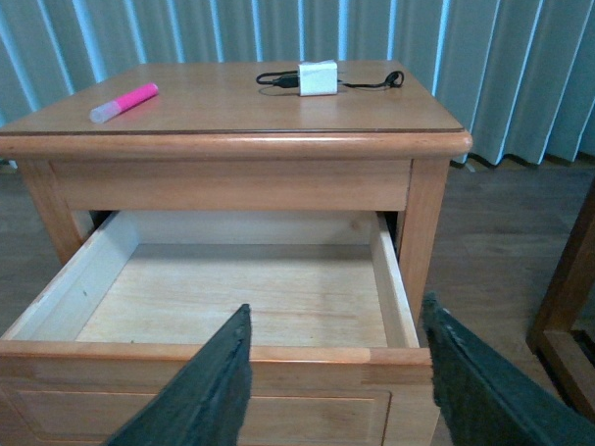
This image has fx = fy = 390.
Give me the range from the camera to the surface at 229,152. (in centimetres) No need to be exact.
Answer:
~38 cm
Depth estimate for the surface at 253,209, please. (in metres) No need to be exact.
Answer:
~0.42 m
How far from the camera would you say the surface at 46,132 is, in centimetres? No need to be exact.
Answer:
~39 cm
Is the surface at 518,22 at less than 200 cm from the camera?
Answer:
yes
